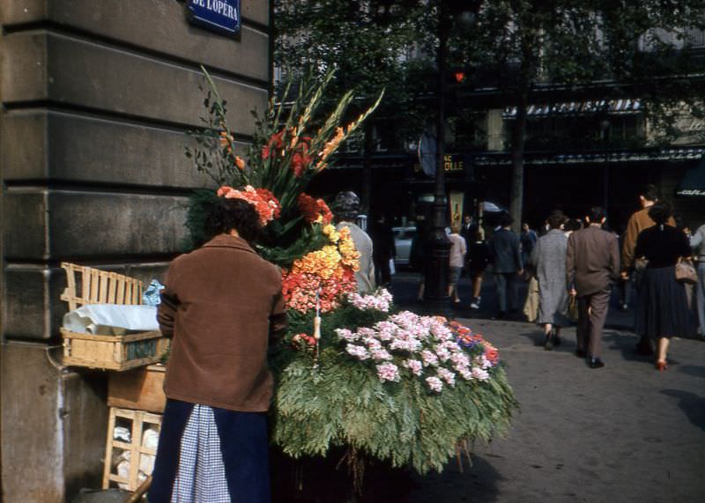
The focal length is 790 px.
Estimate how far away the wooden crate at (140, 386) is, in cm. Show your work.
Endpoints: (107, 395), (164, 395)
Real size ≈ 33.5 cm
Size in the image = 164 - 107 = 57 px
Distance from the camera = focal length * real size / size in the image = 790 * 33.5 / 57 = 464.3 cm
